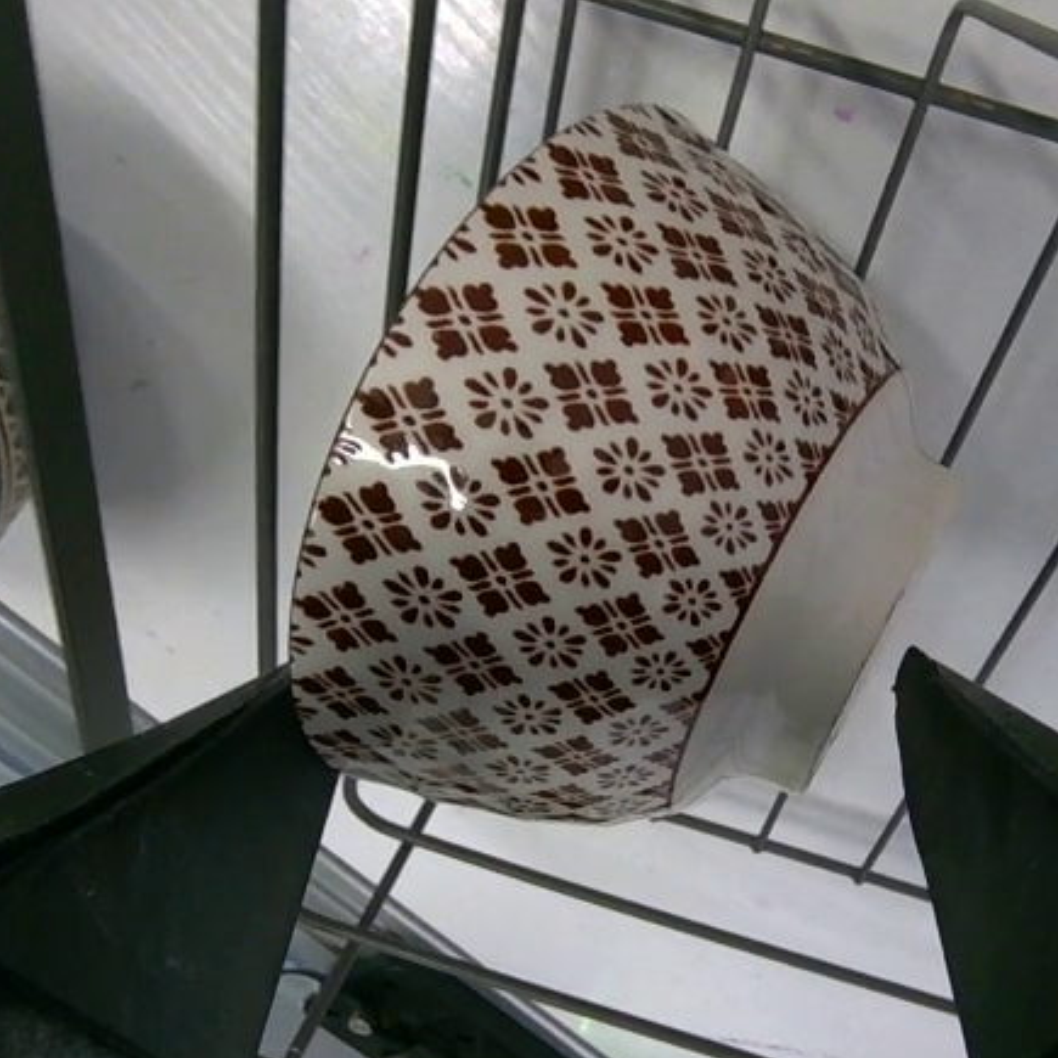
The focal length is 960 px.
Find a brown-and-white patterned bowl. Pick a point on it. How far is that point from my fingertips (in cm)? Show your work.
Where the fingertips would meet: at (616, 676), depth ≈ 14.9 cm
Brown-and-white patterned bowl: at (628, 502), depth ≈ 10.3 cm
Forward = object depth − fingertip depth = 10.3 − 14.9 = -4.6 cm
Right of the fingertips ≈ 0.3 cm
Down from the fingertips ≈ -2.4 cm
Total distance = √(forward² + right² + down²) = √((-4.6)² + 0.3² + (-2.4)²) = 5.2 cm
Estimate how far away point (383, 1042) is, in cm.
39.8
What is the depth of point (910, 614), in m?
0.234
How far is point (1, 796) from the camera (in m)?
0.090
